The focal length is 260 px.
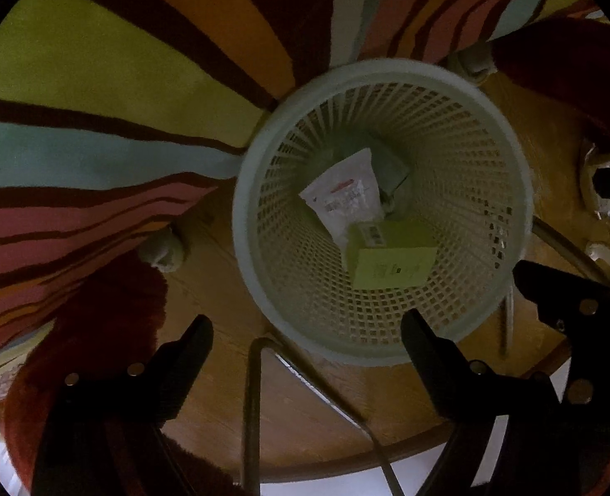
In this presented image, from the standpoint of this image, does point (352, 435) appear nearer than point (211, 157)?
No

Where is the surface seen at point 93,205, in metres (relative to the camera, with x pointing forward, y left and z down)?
(0.084, 0.094, -0.019)

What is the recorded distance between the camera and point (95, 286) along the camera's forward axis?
0.612ft

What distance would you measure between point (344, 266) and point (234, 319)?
291mm

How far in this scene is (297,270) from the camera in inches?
9.83

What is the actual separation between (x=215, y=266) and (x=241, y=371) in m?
0.273

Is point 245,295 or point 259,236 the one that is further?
point 245,295

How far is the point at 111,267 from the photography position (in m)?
0.215

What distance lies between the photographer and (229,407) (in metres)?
0.601

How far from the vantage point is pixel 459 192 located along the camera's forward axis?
236 mm

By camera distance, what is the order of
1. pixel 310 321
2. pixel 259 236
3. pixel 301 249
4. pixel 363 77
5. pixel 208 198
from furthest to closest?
pixel 208 198 → pixel 301 249 → pixel 310 321 → pixel 259 236 → pixel 363 77

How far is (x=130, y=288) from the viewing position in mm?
230

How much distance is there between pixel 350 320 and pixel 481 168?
0.195 metres

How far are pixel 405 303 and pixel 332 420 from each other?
54.4 cm

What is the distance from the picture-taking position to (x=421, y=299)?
0.830 ft

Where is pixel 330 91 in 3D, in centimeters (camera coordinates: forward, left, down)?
(13.1, -1.5, -9.3)

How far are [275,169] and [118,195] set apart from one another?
0.378 ft

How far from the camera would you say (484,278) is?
0.203 m

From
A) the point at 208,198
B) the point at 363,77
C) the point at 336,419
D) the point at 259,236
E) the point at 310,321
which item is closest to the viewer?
the point at 363,77

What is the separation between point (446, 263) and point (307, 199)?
16.9 centimetres

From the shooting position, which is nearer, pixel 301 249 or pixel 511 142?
pixel 511 142

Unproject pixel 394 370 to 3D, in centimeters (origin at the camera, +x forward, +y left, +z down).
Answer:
(51.6, -20.6, 28.3)

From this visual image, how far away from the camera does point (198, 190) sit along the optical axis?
0.173 meters
